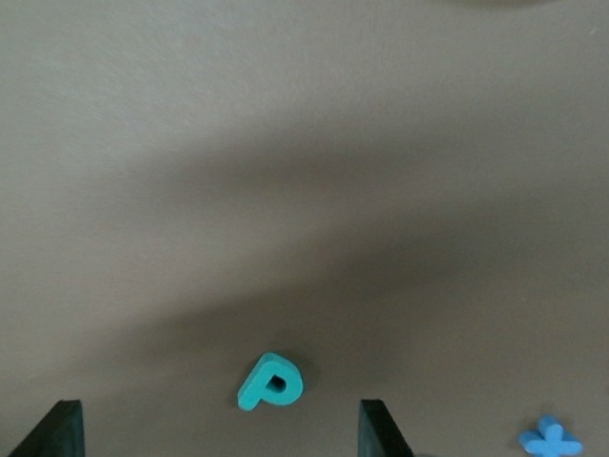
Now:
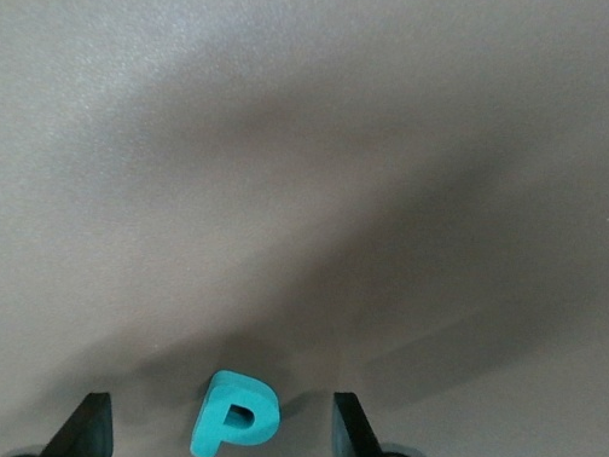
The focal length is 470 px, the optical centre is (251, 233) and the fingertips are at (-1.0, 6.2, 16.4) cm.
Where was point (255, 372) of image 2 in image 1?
[289, 356]
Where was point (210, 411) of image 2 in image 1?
[258, 377]
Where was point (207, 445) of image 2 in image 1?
[250, 401]
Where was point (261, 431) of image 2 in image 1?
[291, 394]
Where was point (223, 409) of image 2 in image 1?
[264, 378]
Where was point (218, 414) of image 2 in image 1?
[260, 381]
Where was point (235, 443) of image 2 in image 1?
[270, 402]
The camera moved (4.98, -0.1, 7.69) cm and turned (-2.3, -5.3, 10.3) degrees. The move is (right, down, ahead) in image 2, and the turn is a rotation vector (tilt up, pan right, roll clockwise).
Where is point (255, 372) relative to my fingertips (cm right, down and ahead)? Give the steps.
Match in image 1: (289, 356)
Lens distortion: small
Corrected for the turn = (289, 356) rotated by (2.3, 5.3, -10.3) degrees = (352, 325)
Shift in x = 352 − 255 = 97 px
Pixels from centre = 352 − 251 = 101 px
Depth = (focal length × move right − pixels from centre × move ahead) / shift = (470 × 4.98 − 101 × 7.69) / 97 = (2340.6 − 776.69) / 97 = 1563.91 / 97 = 16.1 cm
Right of the camera = (x − centre x) × depth / focal length = (255 − 251) × 16.1 / 470 = 0.1 cm
Down from the camera = (y − centre y) × depth / focal length = (372 − 233) × 16.1 / 470 = 4.8 cm
Offset = (right, down, depth) − fingertips = (0.1, 4.8, 16.1) − (-1.0, 6.2, 16.4) = (1.1, -1.4, -0.3) cm
Between the fingers? maybe
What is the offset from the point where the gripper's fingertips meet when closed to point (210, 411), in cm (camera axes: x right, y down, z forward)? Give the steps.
Match in image 1: (258, 377)
Lens distortion: small
Corrected for the turn = (258, 377) rotated by (2.3, 5.3, -10.3) degrees = (325, 350)
Shift in x = 325 − 210 = 115 px
Pixels from centre = 325 − 251 = 74 px
Depth = (focal length × move right − pixels from centre × move ahead) / shift = (470 × 4.98 − 74 × 7.69) / 115 = (2340.6 − 569.06) / 115 = 1771.54 / 115 = 15.4 cm
Right of the camera = (x − centre x) × depth / focal length = (210 − 251) × 15.4 / 470 = -1.3 cm
Down from the camera = (y − centre y) × depth / focal length = (411 − 233) × 15.4 / 470 = 5.8 cm
Offset = (right, down, depth) − fingertips = (-1.3, 5.8, 15.4) − (-1.0, 6.2, 16.4) = (-0.3, -0.4, -1.0) cm
Between the fingers? yes
